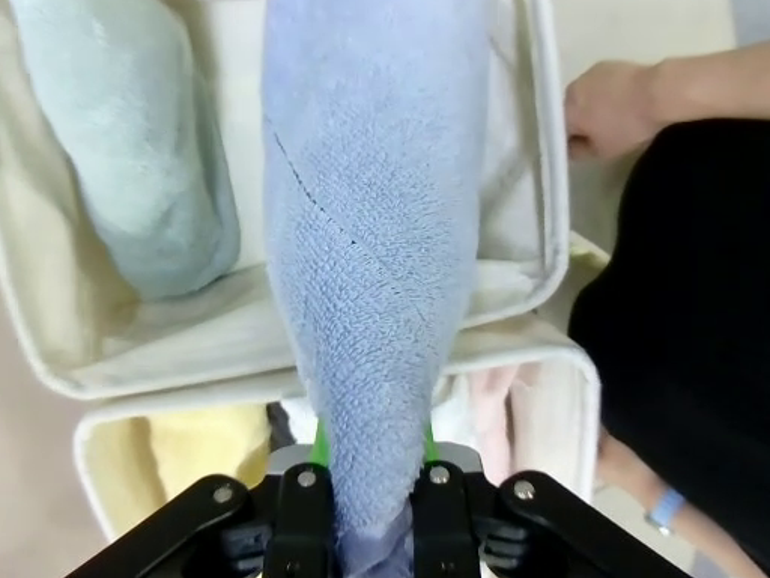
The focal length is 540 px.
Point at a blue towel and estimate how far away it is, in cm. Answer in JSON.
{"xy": [376, 42], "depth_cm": 14.1}
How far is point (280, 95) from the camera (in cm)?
14.7
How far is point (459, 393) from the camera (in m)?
0.258
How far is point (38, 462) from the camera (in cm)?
38.4
